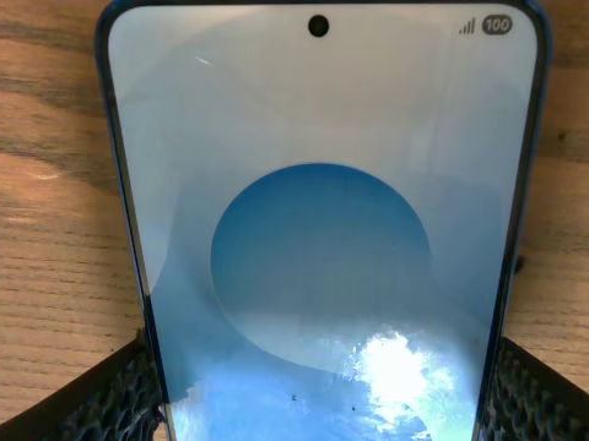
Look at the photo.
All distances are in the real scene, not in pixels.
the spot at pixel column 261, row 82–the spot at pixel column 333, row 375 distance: 6.1 centimeters.
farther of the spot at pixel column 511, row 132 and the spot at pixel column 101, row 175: The spot at pixel column 101, row 175.
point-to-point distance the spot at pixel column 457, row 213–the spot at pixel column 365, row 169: 1.9 centimeters.
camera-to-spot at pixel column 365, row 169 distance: 7.0 centimeters.
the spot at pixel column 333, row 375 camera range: 8.6 centimeters.
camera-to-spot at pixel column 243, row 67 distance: 6.6 centimeters.
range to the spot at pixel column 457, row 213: 7.1 centimeters.
